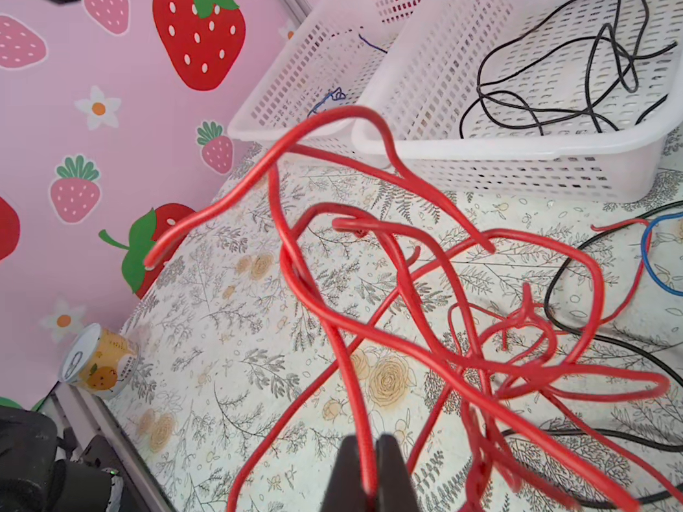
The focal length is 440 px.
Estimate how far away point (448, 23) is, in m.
0.48
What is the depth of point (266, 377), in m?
0.44
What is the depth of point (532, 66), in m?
0.48
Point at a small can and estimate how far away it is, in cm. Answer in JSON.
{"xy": [100, 362], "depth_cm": 55.1}
